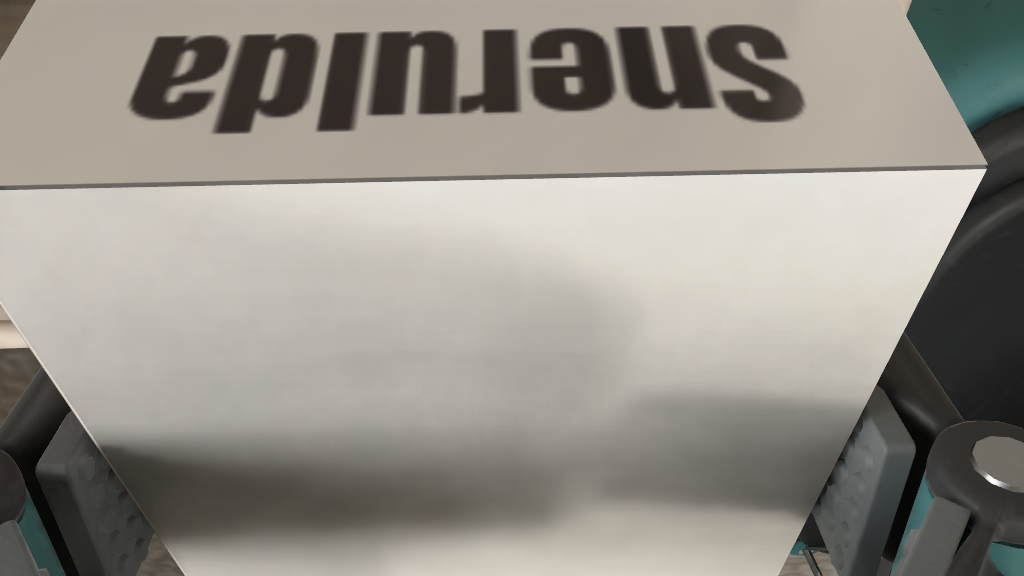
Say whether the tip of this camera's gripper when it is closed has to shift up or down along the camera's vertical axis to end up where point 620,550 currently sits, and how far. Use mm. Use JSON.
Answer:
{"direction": "down", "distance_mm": 30}

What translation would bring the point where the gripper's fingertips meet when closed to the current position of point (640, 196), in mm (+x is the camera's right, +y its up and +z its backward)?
(15, 14, 62)

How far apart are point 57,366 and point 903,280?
0.082 metres

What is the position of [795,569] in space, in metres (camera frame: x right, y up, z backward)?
(0.378, -0.375, -1.203)

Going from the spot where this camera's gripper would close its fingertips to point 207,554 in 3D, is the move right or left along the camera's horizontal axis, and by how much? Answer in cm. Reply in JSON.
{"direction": "left", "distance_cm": 3.7}

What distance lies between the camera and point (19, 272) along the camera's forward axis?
7.9cm

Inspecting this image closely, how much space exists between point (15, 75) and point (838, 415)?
0.089 m

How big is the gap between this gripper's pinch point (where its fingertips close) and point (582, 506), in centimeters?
3.3

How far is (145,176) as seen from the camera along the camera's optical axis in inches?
2.84

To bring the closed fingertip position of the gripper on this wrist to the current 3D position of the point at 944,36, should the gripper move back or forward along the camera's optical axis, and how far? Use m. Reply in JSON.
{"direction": "forward", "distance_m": 0.293}

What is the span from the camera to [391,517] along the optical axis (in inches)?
4.54

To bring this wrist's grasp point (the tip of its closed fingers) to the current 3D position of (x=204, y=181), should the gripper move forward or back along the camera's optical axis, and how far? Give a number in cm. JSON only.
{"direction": "back", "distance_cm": 6.5}

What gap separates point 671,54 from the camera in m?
0.082

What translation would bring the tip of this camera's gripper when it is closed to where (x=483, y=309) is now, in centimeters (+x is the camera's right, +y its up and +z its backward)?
(0.2, 0.4, 5.2)

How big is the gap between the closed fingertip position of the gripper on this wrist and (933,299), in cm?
39.8

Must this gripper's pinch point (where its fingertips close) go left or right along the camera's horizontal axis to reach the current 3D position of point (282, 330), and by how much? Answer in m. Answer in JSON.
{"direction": "left", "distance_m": 0.018}

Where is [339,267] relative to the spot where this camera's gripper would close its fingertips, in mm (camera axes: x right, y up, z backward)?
(-11, 8, 57)

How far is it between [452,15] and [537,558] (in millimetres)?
75

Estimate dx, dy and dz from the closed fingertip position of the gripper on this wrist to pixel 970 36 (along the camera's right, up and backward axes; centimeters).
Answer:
(21.7, 12.3, -28.3)

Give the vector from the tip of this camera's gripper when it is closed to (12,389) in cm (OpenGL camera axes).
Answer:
(-45.4, -8.7, -69.3)
